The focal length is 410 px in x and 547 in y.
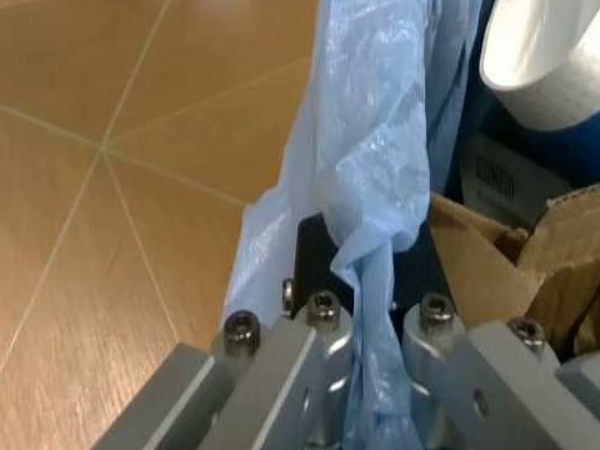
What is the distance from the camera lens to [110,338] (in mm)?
322

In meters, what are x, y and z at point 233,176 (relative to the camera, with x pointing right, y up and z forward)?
(-0.064, 0.035, 0.394)

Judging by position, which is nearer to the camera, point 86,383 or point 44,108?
point 86,383

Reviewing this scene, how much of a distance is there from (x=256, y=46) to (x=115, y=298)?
0.25 meters

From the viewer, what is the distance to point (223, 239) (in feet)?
1.22

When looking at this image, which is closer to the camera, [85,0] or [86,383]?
[86,383]

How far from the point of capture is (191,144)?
15.55 inches

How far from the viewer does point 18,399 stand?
0.975 feet

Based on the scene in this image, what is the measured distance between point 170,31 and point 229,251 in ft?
0.66

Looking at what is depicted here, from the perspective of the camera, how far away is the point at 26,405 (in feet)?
0.97

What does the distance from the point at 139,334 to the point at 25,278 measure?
92mm

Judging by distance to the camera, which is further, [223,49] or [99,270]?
[223,49]

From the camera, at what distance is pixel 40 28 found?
399 mm

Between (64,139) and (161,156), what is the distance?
0.271ft

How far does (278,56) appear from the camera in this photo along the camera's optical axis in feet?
1.50

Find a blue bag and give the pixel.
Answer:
[381,144]

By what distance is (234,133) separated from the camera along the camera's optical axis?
41.1 centimetres

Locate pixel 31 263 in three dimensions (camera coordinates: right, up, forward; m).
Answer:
(-0.210, -0.022, 0.328)
